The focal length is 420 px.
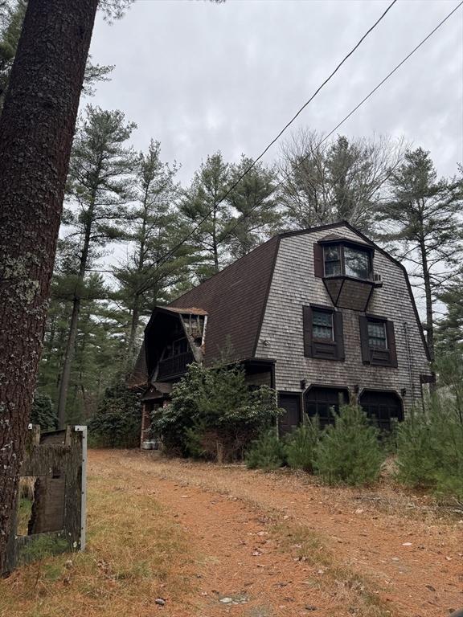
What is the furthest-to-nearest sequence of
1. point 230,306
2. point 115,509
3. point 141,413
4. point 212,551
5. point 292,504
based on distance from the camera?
1. point 141,413
2. point 230,306
3. point 292,504
4. point 115,509
5. point 212,551

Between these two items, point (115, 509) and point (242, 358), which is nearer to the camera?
point (115, 509)

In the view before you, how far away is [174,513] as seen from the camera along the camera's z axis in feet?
18.3

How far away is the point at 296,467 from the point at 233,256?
20.7 m

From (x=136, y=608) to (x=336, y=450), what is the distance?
5485mm

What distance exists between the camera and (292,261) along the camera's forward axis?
15227 millimetres

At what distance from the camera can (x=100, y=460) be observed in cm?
1297

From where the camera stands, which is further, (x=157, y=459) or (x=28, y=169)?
(x=157, y=459)

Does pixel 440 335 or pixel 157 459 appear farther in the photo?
pixel 440 335

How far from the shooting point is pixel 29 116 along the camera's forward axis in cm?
325

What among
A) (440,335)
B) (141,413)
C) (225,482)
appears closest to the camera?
(225,482)

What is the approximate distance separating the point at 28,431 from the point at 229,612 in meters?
2.00

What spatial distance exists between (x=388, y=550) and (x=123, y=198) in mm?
21725

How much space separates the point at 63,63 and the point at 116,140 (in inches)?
836

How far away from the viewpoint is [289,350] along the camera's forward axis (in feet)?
45.8

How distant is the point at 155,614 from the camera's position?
2807 mm

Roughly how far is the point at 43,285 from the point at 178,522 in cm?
349

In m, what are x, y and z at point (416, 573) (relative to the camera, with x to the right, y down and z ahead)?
(1.65, 2.36, 3.75)

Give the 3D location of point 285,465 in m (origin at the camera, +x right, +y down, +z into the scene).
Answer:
(1.32, 3.83, 10.27)

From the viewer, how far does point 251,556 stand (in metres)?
4.18

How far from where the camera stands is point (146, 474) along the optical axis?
378 inches

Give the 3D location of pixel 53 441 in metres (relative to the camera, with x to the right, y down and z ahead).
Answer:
(-1.74, 1.30, 4.12)

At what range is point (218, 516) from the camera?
577 centimetres
